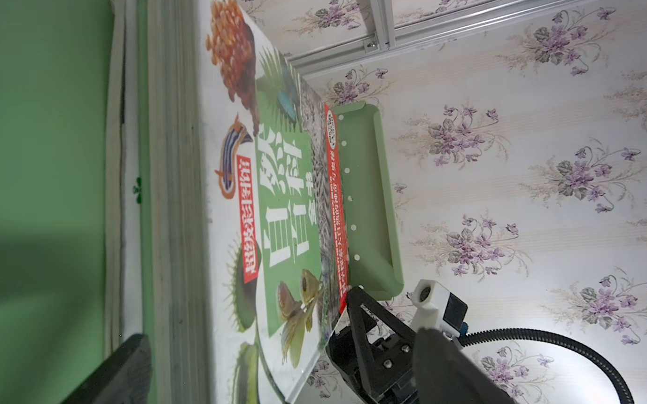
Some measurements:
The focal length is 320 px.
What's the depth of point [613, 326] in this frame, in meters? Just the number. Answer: 0.652
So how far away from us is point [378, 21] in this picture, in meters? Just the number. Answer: 0.515
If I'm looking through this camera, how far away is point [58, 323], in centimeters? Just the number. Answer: 8.9
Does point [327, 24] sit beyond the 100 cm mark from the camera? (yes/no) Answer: no
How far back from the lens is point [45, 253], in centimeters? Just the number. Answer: 8.6
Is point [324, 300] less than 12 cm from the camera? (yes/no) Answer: no
